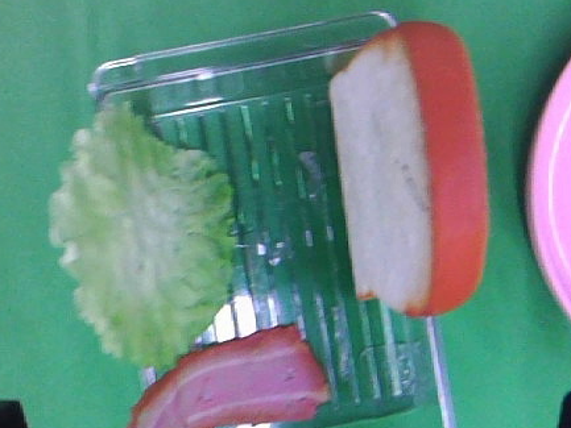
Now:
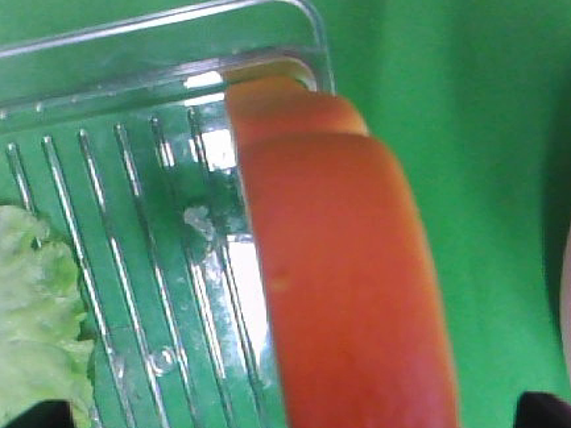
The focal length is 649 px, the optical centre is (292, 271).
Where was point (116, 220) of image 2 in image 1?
[257, 161]
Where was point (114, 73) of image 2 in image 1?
[265, 73]
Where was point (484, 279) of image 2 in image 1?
hidden
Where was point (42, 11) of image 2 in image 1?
[227, 37]
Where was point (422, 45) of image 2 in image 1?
hidden
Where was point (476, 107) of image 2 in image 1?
hidden
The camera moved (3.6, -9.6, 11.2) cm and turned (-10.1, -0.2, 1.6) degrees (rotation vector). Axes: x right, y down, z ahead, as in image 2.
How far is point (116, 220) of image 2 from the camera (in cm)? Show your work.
Match in image 1: (257, 161)
Lens distortion: small
Without the rotation = (257, 161) rotated by (10.1, 0.2, -1.6) degrees = (253, 39)
Shift in y = 39 - 220 = -181 px
Pixels from centre = 39 - 271 = -232 px
Depth = (focal length × move down - pixels from centre × move ahead) / shift = (649 × (-9.6) - (-232) × 11.2) / (-181) = (-6230.4 - (-2598.4)) / (-181) = -3632 / (-181) = 20.1 cm
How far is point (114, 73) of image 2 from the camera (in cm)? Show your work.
Match in image 1: (265, 73)
Lens distortion: small
Without the rotation = (265, 73) rotated by (10.1, 0.2, -1.6) degrees = (258, -60)
Shift in x = 258 - 114 = 144 px
Pixels from centre = 258 - 292 = -34 px
Depth = (focal length × move right - pixels from centre × move ahead) / shift = (649 × 3.6 - (-34) × 11.2) / 144 = (2336.4 - (-380.8)) / 144 = 2717.2 / 144 = 18.9 cm
